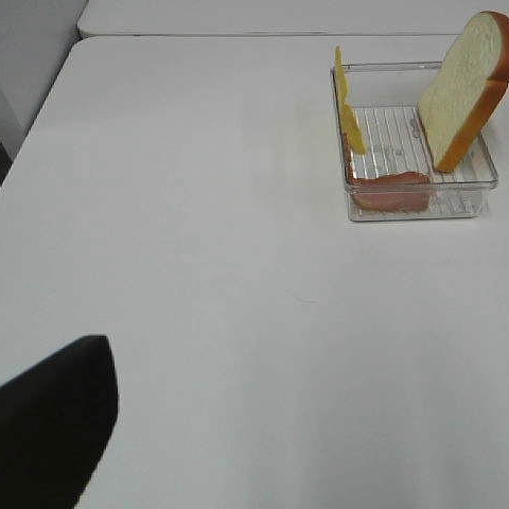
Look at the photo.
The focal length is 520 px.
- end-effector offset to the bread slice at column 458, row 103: 13.0 centimeters right; 1.0 centimeters up; 39.8 centimeters forward
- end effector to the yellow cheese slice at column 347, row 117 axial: 42.4 centimeters
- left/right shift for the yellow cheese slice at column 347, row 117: 2.8 centimeters right
